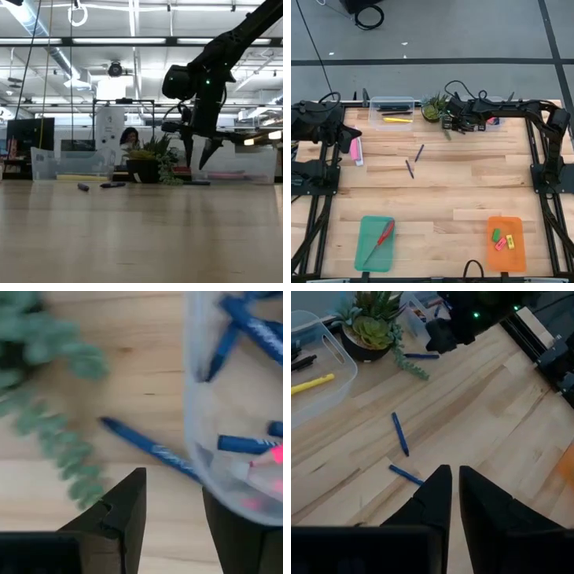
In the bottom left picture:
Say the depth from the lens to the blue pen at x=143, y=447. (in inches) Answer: The blue pen at x=143, y=447 is at a depth of 5.8 in.
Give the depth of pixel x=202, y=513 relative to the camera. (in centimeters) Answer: Relative to the camera, pixel x=202, y=513 sits at a depth of 14.5 cm.
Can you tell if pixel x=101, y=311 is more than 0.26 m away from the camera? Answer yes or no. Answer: no
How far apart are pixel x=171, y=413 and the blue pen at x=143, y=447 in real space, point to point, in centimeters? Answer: From pixel x=171, y=413 to the blue pen at x=143, y=447 it is 2.5 cm.
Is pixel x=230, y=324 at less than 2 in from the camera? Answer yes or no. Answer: no
